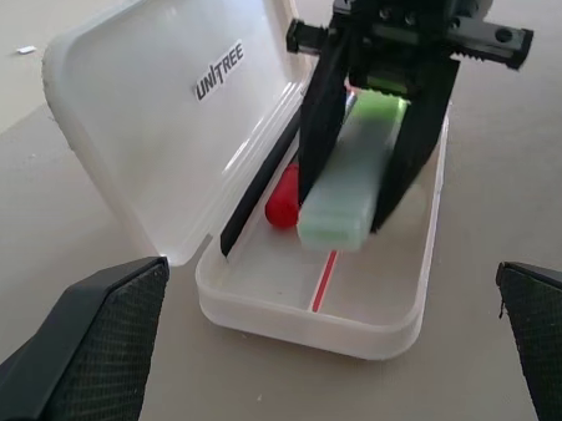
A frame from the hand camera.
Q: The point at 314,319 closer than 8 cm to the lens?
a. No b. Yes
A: a
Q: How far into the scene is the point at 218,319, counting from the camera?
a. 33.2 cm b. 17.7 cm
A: b
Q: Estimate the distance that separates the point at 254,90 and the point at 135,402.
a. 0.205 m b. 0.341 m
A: a
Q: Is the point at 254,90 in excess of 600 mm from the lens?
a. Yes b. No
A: b
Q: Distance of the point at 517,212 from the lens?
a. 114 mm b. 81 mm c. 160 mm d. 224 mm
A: d
